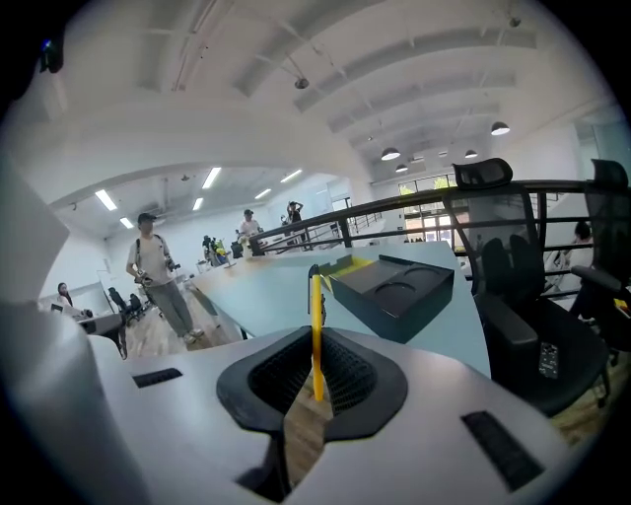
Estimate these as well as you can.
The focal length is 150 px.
**Question:** What's the distance between pixel (267, 325) and pixel (454, 274) (cm)? No need to be exact.
**Answer:** ~49 cm

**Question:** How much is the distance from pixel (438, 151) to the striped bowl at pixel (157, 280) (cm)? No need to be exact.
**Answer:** I can't find the striped bowl in this picture.

**Question:** Depth estimate for pixel (356, 291), please. Give it in cm. No need to be exact.
**Answer:** ~31 cm

**Question:** Give me the depth of the box. Give it in cm. No need to be exact.
**Answer:** ~26 cm

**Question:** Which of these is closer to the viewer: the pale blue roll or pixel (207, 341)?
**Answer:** I can't answer that: there isn't a pale blue roll in the photo.

